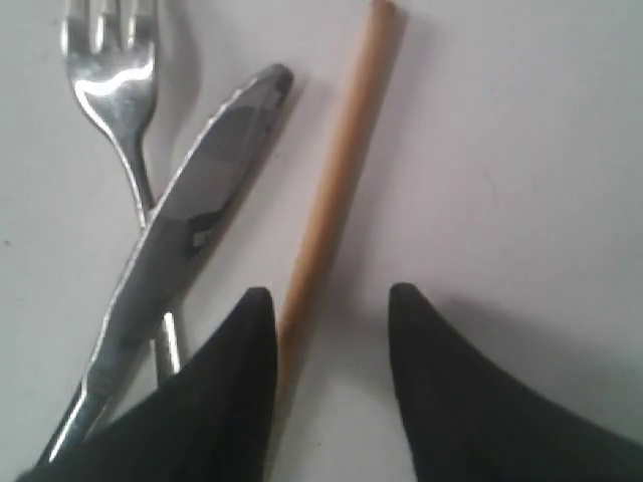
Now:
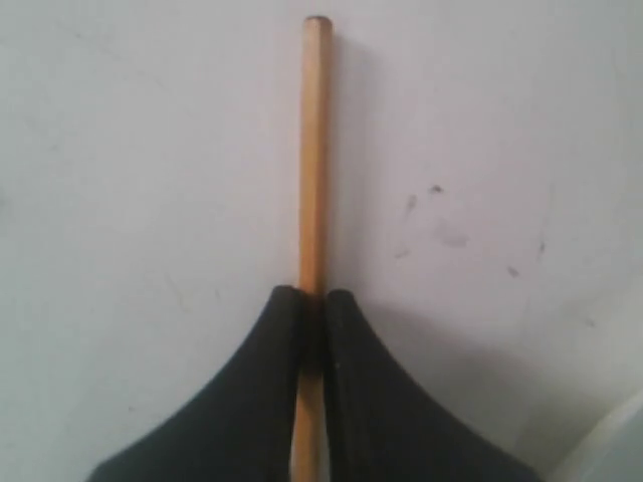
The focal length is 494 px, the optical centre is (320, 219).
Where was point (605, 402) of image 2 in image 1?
out of view
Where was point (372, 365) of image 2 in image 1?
on the gripper
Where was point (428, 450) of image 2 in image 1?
on the gripper
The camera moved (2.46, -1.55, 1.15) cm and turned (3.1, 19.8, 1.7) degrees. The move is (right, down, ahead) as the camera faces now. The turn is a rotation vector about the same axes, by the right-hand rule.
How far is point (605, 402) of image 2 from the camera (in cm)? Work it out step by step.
In image 1: out of view, so can't triangulate
Estimated depth ≈ 14.2 cm
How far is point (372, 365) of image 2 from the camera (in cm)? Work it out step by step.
In image 1: it moves with the camera, so can't triangulate
Estimated depth ≈ 9.2 cm
